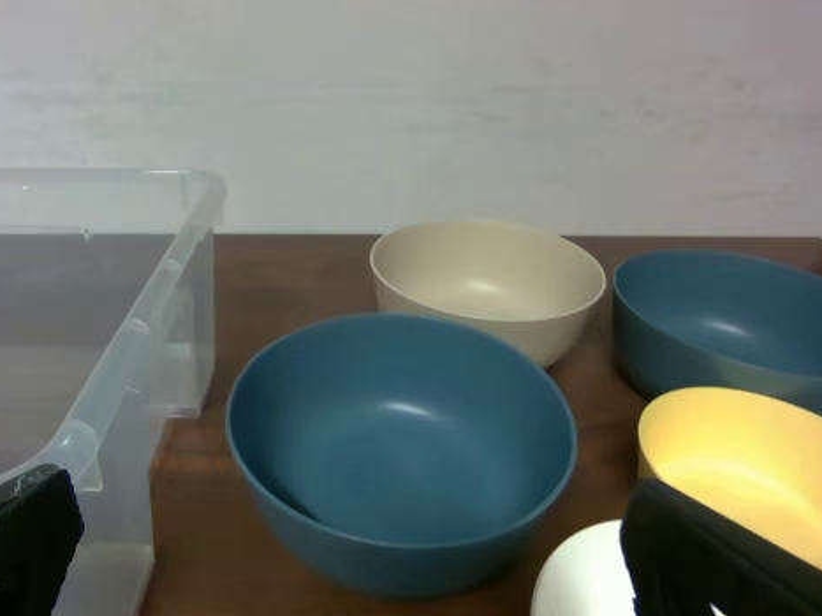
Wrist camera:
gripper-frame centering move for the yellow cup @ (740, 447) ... 22.3cm to the right; 13.1cm down
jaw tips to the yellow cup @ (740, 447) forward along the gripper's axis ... 18.7cm
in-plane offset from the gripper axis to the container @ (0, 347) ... 24.8cm to the left; 12.3cm down
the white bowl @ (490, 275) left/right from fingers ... 12.4cm to the right
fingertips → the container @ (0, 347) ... 39.9cm
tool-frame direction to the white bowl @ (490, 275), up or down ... down
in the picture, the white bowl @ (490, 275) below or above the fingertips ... above
